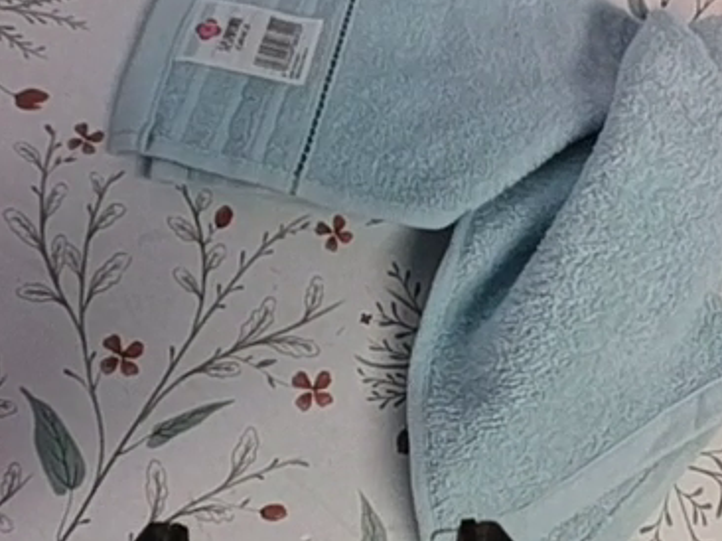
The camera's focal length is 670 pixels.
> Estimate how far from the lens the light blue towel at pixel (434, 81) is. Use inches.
9.7 inches
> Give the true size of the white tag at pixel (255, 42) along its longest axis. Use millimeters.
46 millimeters
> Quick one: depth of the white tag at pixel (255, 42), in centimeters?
23.9 centimeters
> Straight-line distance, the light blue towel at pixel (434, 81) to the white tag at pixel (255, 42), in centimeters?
6.8 centimeters
